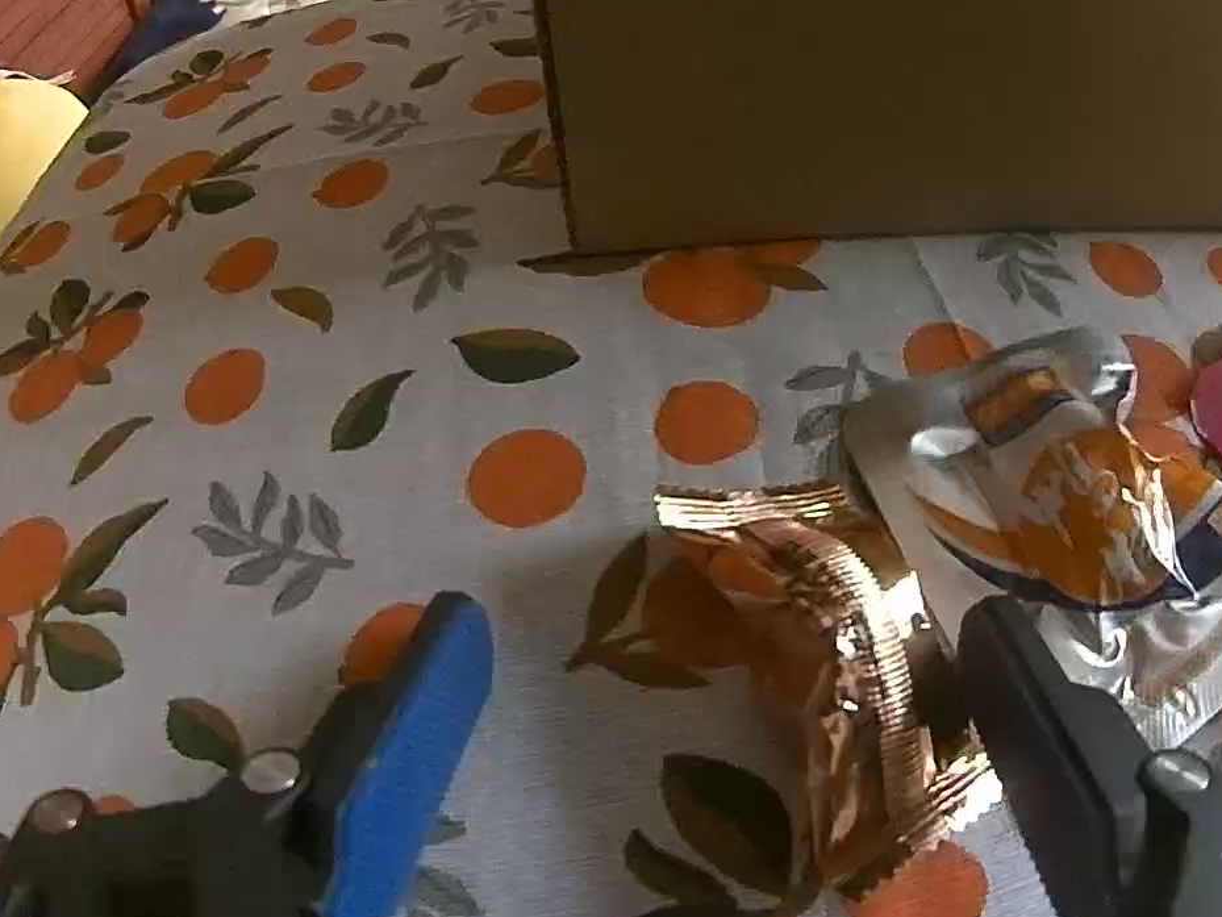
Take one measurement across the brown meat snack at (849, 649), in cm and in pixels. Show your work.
Physical span: about 2.7 cm
Endpoints: (759, 691), (924, 616)
Apparent span = sqrt((924 - 759)^2 + (691 - 616)^2) = 181 px
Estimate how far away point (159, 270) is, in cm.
17.4
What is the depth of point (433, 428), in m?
0.146
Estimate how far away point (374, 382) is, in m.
0.152
